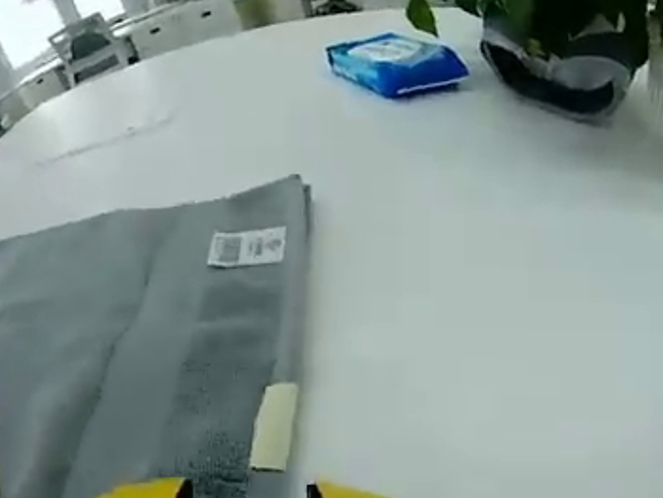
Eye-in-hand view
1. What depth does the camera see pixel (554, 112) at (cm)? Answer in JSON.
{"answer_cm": 35}
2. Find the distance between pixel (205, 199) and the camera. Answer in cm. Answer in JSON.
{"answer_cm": 31}
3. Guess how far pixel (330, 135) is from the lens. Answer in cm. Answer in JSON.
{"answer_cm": 36}
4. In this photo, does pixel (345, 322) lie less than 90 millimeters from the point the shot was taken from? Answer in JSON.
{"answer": false}
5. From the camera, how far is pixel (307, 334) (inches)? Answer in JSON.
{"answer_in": 8}
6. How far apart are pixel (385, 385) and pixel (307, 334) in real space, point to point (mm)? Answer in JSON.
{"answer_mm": 49}
